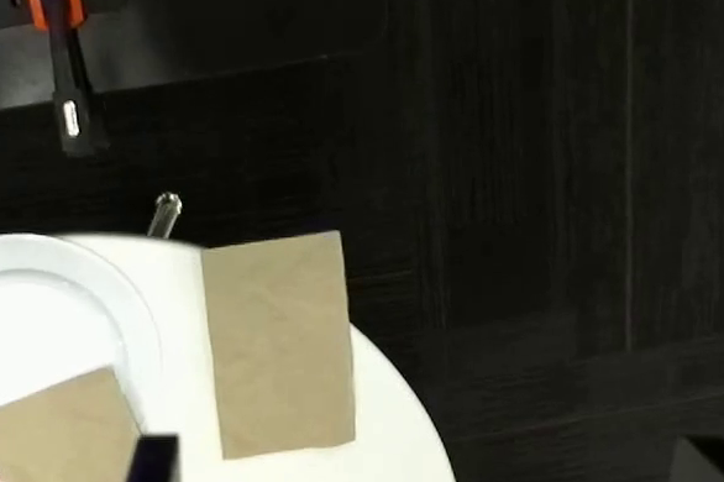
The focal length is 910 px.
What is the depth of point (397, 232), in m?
1.43
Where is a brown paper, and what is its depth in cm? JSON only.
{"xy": [274, 279], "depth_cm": 65.3}
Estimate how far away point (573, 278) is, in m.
1.50
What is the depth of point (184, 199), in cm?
136.6
